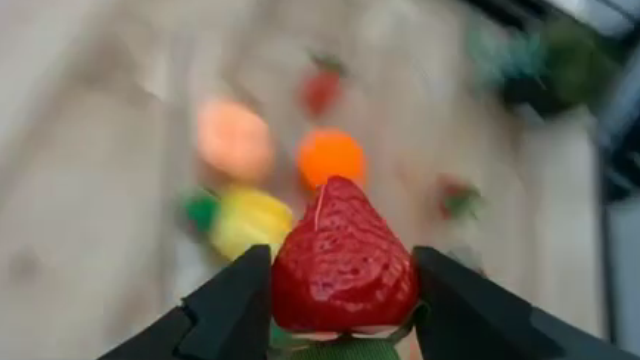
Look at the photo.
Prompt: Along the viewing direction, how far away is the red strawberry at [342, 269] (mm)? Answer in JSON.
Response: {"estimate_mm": 92}

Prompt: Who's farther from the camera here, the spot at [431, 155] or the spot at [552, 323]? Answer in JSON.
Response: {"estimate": "spot at [431, 155]"}

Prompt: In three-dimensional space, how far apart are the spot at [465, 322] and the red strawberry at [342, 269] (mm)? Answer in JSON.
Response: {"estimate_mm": 25}

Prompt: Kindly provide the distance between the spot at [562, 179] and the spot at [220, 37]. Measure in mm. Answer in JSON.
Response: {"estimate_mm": 372}

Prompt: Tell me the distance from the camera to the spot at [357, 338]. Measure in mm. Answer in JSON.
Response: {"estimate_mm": 96}

